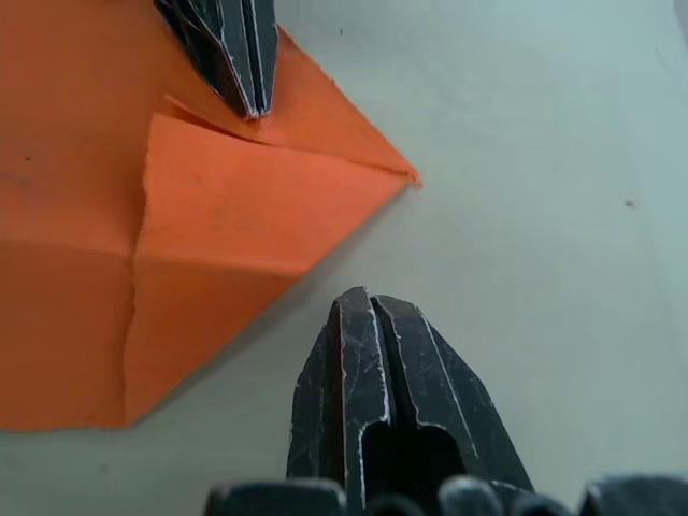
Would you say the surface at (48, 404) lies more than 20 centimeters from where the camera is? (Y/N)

N

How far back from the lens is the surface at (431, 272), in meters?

Around 0.123 meters

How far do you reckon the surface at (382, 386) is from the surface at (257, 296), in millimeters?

Around 44 millimeters

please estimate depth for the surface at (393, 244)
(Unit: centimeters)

Around 12.0 centimeters

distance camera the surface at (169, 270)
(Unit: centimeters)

Around 9.1 centimeters

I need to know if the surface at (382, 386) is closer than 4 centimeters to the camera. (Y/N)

N

